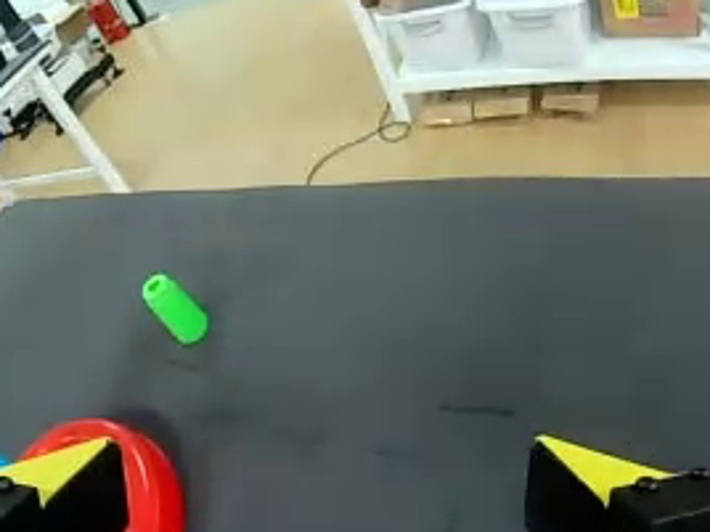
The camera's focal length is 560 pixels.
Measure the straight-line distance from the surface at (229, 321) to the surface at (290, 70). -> about 2108 millimetres
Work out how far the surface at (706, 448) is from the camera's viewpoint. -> about 227 millimetres
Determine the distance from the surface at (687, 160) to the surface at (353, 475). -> about 1254 millimetres
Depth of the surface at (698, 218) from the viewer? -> about 313 millimetres
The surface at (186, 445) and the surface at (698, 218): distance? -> about 366 millimetres
